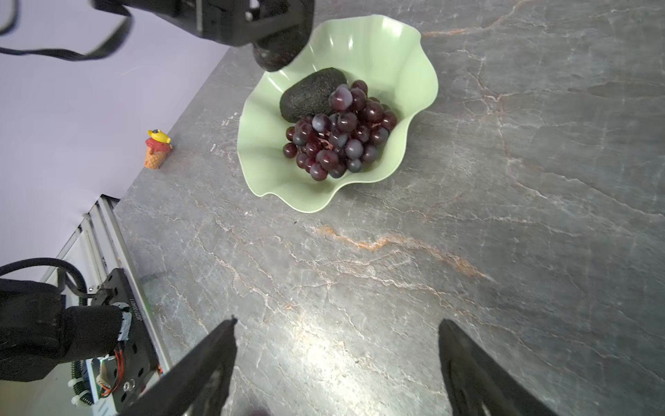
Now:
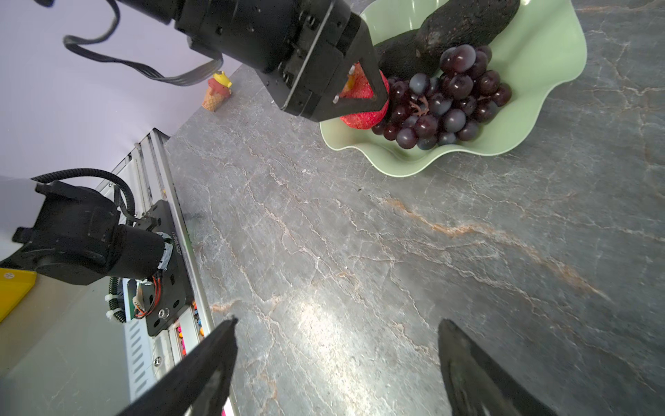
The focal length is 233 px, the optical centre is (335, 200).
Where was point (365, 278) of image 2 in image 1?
[308, 305]
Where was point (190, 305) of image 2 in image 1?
[156, 369]
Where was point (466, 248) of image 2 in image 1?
[386, 259]
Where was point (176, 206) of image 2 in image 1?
[132, 271]
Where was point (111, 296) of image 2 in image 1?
[75, 381]
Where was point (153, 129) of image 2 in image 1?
[101, 196]
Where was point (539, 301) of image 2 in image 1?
[444, 294]
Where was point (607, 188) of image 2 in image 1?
[483, 185]
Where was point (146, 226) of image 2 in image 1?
[102, 299]
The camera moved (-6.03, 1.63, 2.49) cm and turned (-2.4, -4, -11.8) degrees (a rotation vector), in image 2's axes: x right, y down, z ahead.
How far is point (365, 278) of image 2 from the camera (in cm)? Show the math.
In image 1: (308, 305)
Lens distortion: small
Corrected for the turn = (308, 305) rotated by (2.4, 4, 11.8) degrees = (305, 287)
Shift in x = 305 - 365 = -60 px
Pixels from centre = 305 - 335 = -30 px
Depth = (focal length × move right - pixels from centre × move ahead) / shift = (233 × (-6.03) - (-30) × 2.49) / (-60) = (-1404.99 - (-74.7)) / (-60) = -1330.29 / (-60) = 22.2 cm
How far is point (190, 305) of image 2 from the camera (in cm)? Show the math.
In image 1: (156, 369)
Lens distortion: small, but non-square pixels can throw off triangulation
Estimated depth ≈ 30.5 cm
